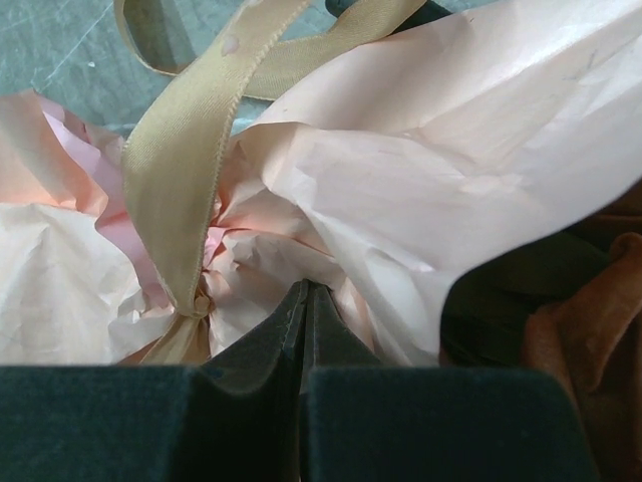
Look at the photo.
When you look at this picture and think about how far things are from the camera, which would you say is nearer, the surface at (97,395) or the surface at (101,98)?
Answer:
the surface at (97,395)
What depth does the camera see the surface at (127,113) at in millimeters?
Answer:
201 mm
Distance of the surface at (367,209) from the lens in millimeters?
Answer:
106 mm
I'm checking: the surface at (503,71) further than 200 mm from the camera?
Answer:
no
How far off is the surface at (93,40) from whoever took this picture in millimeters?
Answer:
209 mm
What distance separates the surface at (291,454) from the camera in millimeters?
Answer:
67 mm
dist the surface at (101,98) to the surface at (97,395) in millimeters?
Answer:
213 mm
